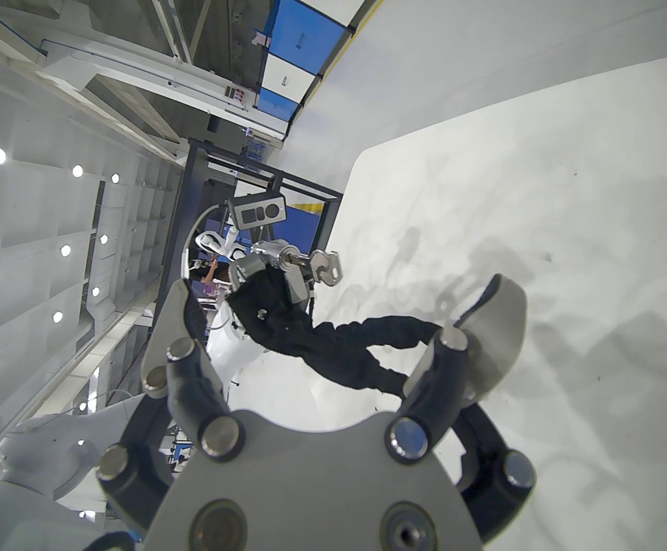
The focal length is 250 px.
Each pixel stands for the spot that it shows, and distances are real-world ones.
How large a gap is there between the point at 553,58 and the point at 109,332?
313.93 inches

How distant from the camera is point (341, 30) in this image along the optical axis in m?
3.400

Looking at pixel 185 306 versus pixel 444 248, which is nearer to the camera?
pixel 185 306

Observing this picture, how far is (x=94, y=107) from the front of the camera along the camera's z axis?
372.9 centimetres

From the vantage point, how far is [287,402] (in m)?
2.345

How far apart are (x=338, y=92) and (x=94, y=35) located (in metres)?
3.650

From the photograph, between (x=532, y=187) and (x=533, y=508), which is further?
(x=532, y=187)

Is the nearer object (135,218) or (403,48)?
(403,48)

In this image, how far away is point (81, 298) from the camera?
4.950m

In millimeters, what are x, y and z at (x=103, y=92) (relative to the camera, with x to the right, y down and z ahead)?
(-3988, -3184, 4226)

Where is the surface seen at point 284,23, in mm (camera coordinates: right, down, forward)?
(-552, -3576, 3457)

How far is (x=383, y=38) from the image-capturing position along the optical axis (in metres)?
2.567

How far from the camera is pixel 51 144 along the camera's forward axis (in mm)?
3472

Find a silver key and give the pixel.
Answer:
(324, 268)

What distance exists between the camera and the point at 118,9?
3.550 m

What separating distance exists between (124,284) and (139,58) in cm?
501.6

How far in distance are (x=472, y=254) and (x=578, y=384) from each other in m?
0.162

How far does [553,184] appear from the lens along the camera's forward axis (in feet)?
0.745

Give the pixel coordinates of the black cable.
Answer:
[359,349]
